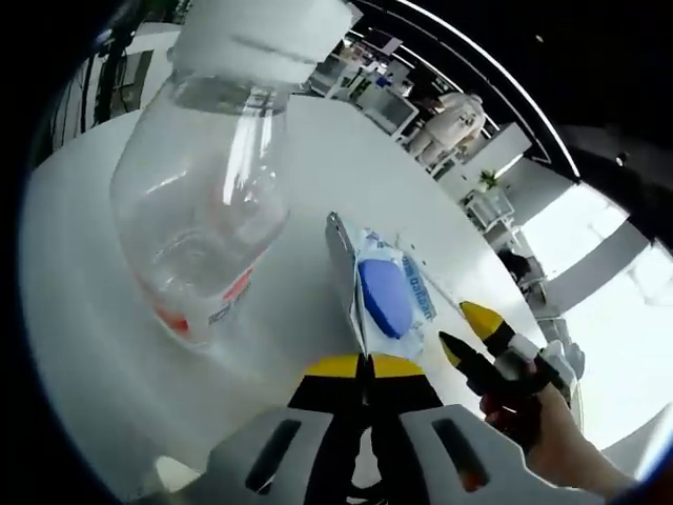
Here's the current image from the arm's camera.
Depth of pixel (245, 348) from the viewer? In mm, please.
138 mm
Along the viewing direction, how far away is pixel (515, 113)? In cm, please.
313.0 cm
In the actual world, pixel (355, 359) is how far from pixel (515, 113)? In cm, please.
557.9 cm
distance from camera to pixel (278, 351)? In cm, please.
15.3 cm
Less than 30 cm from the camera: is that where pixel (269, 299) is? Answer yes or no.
Yes
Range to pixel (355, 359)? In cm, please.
10.1 cm
